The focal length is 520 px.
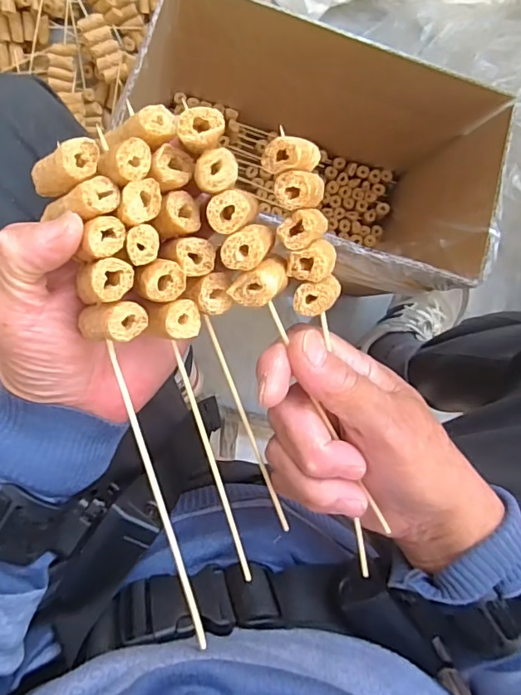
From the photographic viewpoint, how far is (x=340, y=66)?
21.41 inches

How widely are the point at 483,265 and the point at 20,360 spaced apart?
0.435 m

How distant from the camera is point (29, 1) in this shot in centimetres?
62.4

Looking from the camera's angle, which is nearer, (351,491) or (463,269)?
(351,491)

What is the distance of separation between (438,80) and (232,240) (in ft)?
1.355

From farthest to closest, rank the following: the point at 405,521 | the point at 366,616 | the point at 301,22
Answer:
the point at 301,22 → the point at 366,616 → the point at 405,521

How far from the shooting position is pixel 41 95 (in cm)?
34.5

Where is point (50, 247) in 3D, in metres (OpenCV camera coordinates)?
(-0.086, -0.041, 0.201)

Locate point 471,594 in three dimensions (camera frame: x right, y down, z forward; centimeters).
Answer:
(10.3, 11.9, 28.3)

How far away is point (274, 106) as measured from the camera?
2.201ft

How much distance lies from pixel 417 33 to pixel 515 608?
770 millimetres

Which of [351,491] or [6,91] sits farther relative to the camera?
[6,91]

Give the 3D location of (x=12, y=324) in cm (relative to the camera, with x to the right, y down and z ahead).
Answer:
(-10.8, -1.1, 21.7)

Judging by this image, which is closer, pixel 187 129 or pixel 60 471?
pixel 187 129

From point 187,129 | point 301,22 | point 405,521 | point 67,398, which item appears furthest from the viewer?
point 301,22

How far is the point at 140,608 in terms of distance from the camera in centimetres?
30.0

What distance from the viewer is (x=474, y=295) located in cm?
87.8

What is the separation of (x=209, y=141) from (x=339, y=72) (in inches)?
16.78

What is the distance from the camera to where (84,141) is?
0.205m

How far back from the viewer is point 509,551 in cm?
28.2

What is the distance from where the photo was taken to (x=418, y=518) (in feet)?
0.914

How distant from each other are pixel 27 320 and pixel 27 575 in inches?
5.56

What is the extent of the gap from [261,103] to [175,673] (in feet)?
2.102
